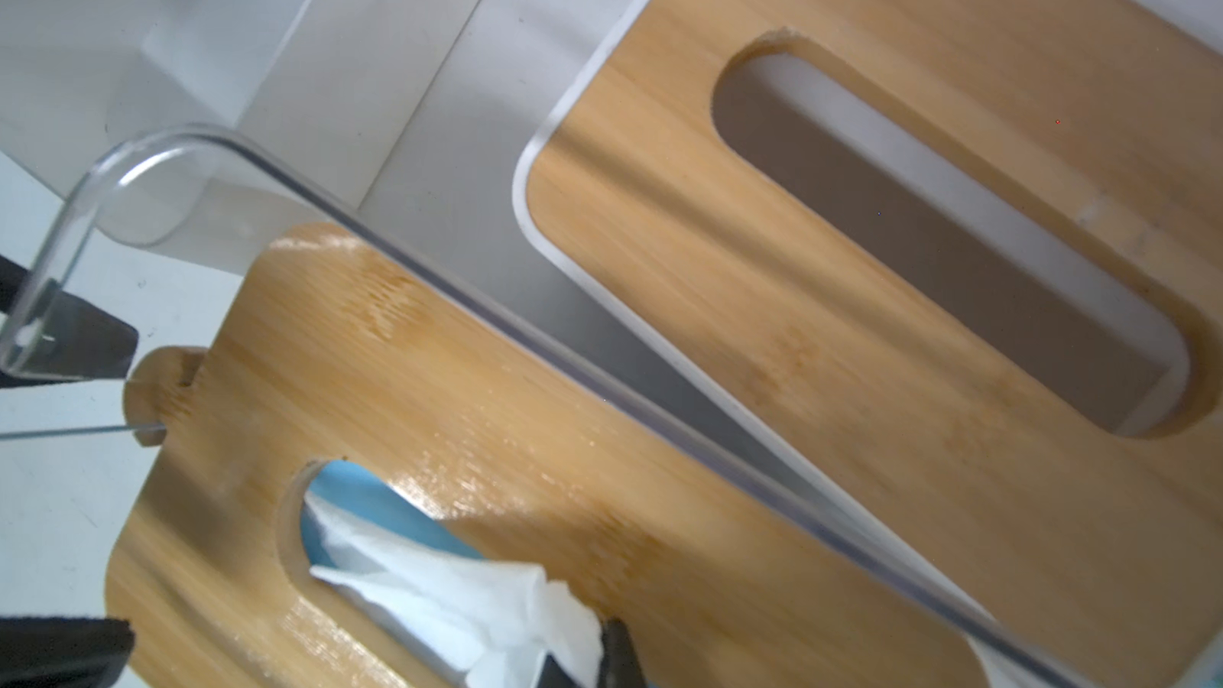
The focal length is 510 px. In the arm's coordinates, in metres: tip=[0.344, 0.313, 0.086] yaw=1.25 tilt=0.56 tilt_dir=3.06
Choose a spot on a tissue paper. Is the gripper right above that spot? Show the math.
Tissue paper: pixel (477, 604)
Going straight down, the gripper lands at: (596, 597)
Error right in the picture ≈ -0.020 m
Error up in the picture ≈ 0.006 m
Picture right, in the arm's axes = (cos(yaw), sin(yaw)) = (cos(1.25), sin(1.25)) = (0.315, 0.949)
Picture up, in the arm's axes = (-sin(yaw), cos(yaw)) = (-0.949, 0.315)
Move = error right × picture right + error up × picture up = -0.020 × (0.315, 0.949) + 0.006 × (-0.949, 0.315) = (-0.012, -0.017) m
New position = tip + move = (0.344, 0.313) + (-0.012, -0.017) = (0.332, 0.296) m
Length of the move = √((-0.012)² + (-0.017)²) = 0.021 m
Lined up (within 0.02 m)? 0.021 ≥ 0.02, so no
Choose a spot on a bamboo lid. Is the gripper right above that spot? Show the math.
Bamboo lid: pixel (397, 343)
Going straight down, the gripper lands at: (596, 597)
Error right in the picture ≈ -0.041 m
Error up in the picture ≈ 0.054 m
Picture right, in the arm's axes = (cos(yaw), sin(yaw)) = (cos(1.25), sin(1.25)) = (0.315, 0.949)
Picture up, in the arm's axes = (-sin(yaw), cos(yaw)) = (-0.949, 0.315)
Move = error right × picture right + error up × picture up = -0.041 × (0.315, 0.949) + 0.054 × (-0.949, 0.315) = (-0.064, -0.022) m
New position = tip + move = (0.344, 0.313) + (-0.064, -0.022) = (0.280, 0.291) m
Length of the move = √((-0.064)² + (-0.022)²) = 0.068 m
Lined up (within 0.02 m)? 0.068 ≥ 0.02, so no
